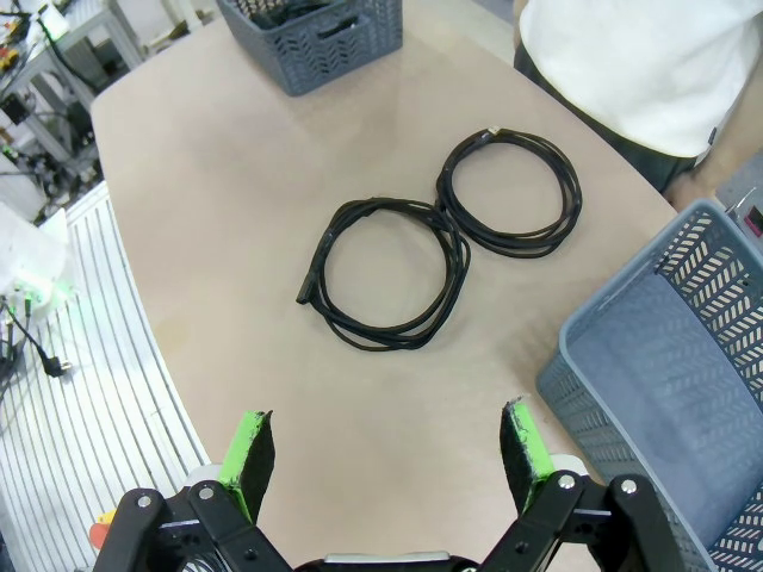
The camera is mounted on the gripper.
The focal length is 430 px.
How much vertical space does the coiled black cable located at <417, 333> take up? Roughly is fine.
0.03 m.
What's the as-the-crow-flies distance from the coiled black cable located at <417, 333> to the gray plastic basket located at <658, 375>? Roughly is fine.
0.25 m.
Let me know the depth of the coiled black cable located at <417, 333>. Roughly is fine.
0.42 m.
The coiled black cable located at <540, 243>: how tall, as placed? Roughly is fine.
0.02 m.
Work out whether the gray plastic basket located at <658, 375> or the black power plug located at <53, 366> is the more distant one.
The black power plug.
